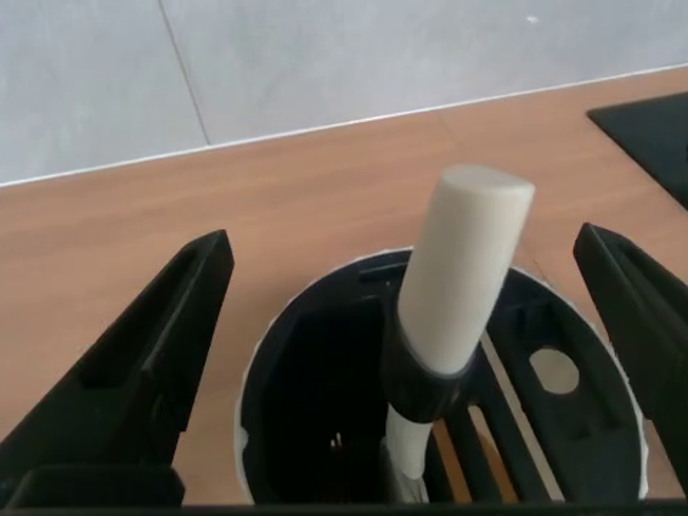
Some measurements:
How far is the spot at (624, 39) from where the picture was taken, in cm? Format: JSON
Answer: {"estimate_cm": 62.2}
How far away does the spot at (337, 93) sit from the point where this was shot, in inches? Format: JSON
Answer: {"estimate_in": 24.7}
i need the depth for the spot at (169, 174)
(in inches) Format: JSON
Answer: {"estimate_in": 22.7}
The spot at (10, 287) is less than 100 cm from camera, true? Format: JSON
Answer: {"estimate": true}
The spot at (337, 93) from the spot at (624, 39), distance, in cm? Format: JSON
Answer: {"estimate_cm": 40.3}
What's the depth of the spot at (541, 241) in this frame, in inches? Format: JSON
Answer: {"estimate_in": 17.0}
